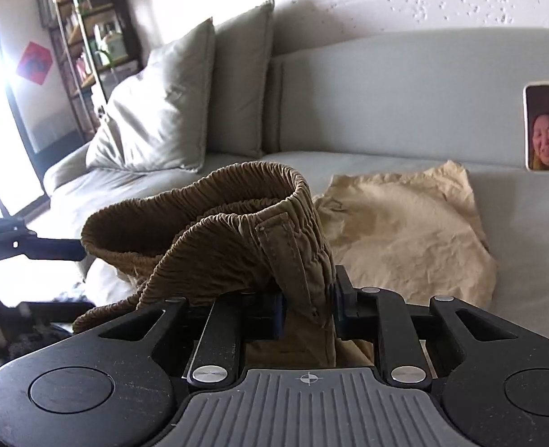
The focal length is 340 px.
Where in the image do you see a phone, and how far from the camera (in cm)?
(547,127), 40.7 cm

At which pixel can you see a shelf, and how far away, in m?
(90, 6), 1.600 m

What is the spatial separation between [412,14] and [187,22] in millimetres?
1044

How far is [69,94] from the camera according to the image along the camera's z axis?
2524 millimetres

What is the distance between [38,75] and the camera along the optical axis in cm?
240.4

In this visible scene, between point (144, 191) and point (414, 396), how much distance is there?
36.70 inches

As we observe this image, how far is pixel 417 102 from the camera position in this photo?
606mm

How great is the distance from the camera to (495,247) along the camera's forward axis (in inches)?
14.20

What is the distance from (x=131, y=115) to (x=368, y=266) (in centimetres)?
112.8

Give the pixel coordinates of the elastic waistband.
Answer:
(261, 205)

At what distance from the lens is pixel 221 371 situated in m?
0.063

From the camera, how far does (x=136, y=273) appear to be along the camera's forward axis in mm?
141

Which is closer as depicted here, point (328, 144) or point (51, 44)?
point (328, 144)

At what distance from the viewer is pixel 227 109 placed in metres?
0.949

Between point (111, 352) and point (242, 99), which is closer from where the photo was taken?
point (111, 352)

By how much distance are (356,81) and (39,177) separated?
9.520 ft

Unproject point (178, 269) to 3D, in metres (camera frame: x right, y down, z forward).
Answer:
(-0.031, 0.015, 0.104)

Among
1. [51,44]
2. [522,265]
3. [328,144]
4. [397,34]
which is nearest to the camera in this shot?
[522,265]

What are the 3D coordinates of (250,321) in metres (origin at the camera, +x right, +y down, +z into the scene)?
(-0.007, 0.027, 0.090)

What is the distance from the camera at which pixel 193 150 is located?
0.938 metres
